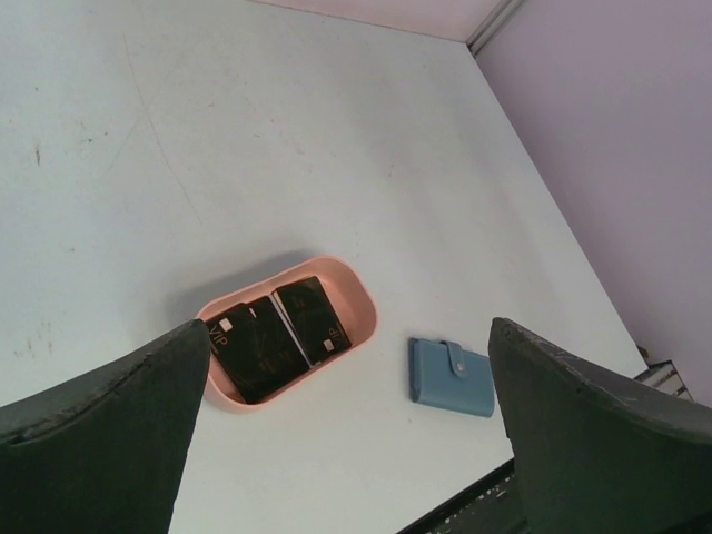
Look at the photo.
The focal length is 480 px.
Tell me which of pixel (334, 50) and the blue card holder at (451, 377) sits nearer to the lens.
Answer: The blue card holder at (451, 377).
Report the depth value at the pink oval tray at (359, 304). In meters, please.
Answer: About 0.513 meters.
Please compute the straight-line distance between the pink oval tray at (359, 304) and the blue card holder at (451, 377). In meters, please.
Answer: About 0.137 meters.
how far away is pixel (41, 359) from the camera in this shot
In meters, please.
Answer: About 0.364 meters.
